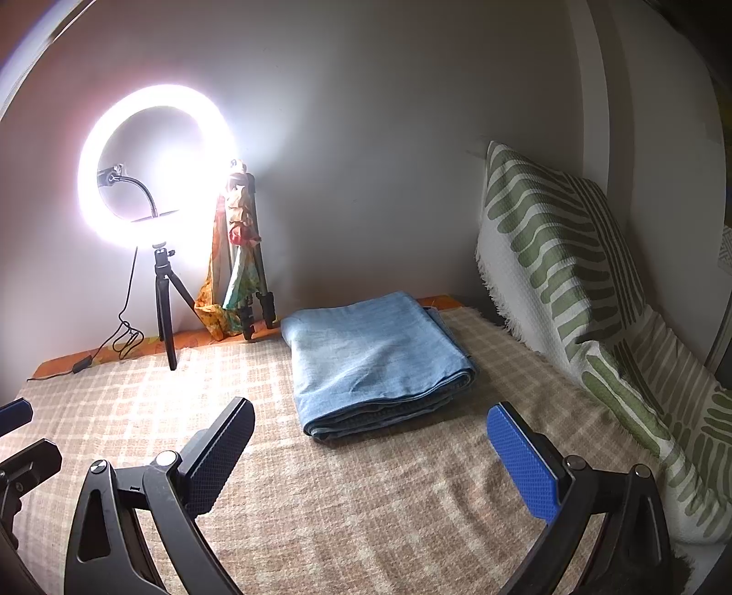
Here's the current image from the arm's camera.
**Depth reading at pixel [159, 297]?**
39.5 centimeters

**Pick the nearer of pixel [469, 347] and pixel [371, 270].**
pixel [469, 347]

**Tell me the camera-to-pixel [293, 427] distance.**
32.5 centimeters

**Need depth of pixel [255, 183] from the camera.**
45.0 centimeters

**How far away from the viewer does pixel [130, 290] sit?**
40.5 centimeters

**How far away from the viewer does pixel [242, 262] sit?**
41.4 centimeters

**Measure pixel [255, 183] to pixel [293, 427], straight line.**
42.3 centimeters

